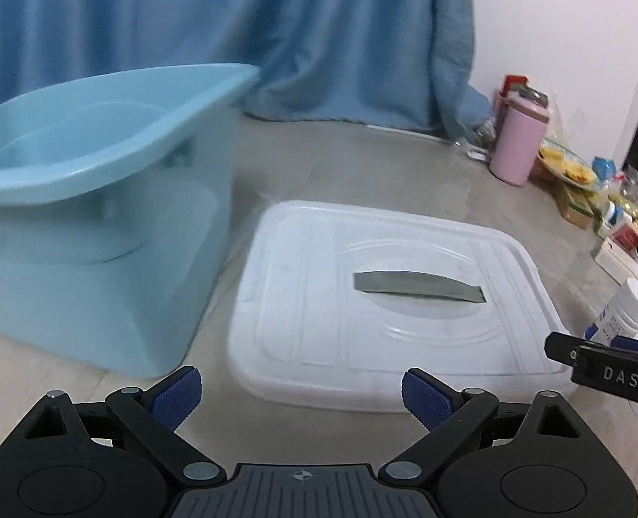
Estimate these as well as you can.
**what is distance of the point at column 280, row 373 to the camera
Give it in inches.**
around 9.2 in

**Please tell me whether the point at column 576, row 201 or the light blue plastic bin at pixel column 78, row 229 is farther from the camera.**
the point at column 576, row 201

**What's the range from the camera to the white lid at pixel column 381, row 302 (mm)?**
around 299 mm

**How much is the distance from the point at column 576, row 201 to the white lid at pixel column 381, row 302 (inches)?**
around 19.9 in

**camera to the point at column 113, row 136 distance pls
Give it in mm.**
around 301 mm

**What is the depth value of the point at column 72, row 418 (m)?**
around 0.064 m

